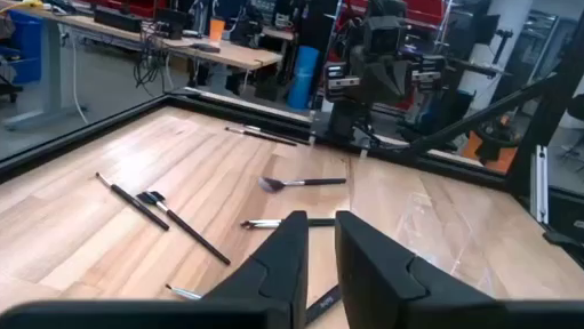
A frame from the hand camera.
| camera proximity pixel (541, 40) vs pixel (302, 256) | Pixel (302, 256). |
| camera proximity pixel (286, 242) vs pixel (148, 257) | Pixel (286, 242). |
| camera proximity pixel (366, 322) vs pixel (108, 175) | Pixel (366, 322). |
